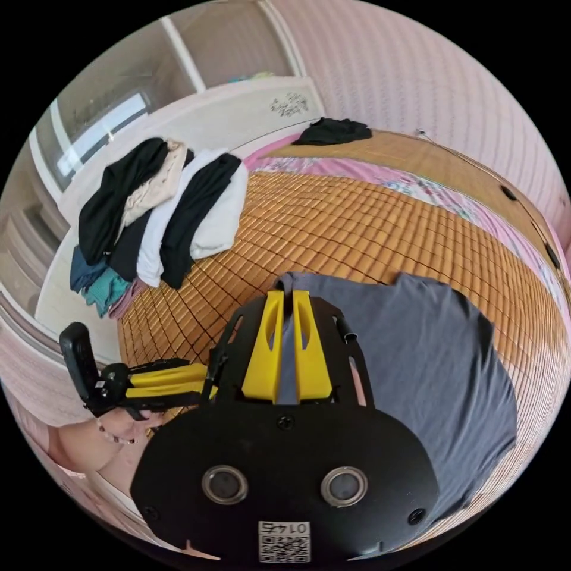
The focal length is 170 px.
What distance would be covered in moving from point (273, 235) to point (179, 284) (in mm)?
245

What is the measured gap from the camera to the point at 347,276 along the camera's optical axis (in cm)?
27.4

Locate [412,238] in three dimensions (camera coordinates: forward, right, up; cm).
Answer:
(27.6, 26.8, 11.1)

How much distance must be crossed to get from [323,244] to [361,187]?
0.897 ft

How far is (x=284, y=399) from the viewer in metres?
0.201

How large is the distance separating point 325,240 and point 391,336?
0.217 meters

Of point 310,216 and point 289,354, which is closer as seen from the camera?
point 289,354

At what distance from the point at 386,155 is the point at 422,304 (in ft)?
2.478

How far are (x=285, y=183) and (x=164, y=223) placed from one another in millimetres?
434

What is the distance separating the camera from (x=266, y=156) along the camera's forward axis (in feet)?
2.651

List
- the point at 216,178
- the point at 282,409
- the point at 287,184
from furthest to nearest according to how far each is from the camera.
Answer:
the point at 287,184, the point at 216,178, the point at 282,409

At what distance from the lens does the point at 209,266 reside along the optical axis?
0.391 metres

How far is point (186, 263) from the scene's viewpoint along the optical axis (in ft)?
1.122

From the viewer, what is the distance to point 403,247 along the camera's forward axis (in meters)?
0.271

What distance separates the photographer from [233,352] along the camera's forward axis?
0.073m

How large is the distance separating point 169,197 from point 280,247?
0.251 m

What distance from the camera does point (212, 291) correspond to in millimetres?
341

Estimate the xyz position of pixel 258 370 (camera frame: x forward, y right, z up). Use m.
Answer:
(0.066, -0.010, -0.033)

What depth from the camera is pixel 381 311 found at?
0.227 meters

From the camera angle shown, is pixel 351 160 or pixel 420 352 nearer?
pixel 420 352

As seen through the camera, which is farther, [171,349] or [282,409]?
[171,349]

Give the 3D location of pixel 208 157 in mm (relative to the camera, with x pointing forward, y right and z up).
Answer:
(285, -169, 305)

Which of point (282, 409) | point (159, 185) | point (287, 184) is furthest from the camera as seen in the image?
point (287, 184)
